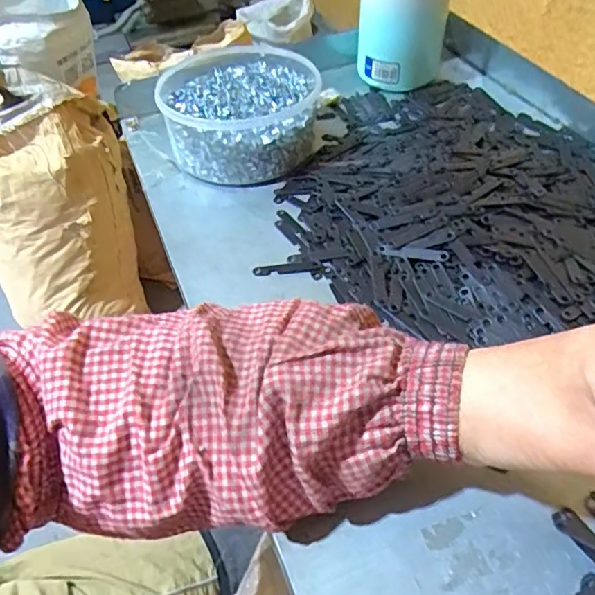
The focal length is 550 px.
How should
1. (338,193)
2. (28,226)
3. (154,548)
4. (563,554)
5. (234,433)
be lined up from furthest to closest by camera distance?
1. (28,226)
2. (154,548)
3. (338,193)
4. (563,554)
5. (234,433)

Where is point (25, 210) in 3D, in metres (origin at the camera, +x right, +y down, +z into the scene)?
(-0.560, -0.178, 1.102)

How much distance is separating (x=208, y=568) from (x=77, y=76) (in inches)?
54.51

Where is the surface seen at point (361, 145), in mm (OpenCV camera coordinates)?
(62, -148, 531)

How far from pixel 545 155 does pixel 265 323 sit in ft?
1.110

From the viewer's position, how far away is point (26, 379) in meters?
0.278

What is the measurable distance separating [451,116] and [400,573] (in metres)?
0.441

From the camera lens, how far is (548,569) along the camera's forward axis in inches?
10.94

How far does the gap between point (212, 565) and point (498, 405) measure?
40.0 centimetres

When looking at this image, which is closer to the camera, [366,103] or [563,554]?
[563,554]

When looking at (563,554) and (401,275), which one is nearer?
(563,554)

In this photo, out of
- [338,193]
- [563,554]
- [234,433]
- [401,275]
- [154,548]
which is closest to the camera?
[234,433]

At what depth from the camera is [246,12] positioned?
231.3 cm

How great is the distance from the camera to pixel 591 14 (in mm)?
1307

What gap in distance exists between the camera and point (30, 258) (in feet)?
3.815

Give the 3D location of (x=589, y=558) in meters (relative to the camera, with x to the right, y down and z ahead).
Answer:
(0.142, 0.127, 0.279)

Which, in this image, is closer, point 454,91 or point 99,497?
point 99,497

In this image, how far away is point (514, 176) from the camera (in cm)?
46.6

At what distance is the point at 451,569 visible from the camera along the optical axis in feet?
0.915

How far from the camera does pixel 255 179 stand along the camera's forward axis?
1.637 ft

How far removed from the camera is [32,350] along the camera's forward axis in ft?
0.941

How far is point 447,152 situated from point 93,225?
37.54 inches

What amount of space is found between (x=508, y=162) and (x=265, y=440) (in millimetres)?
355
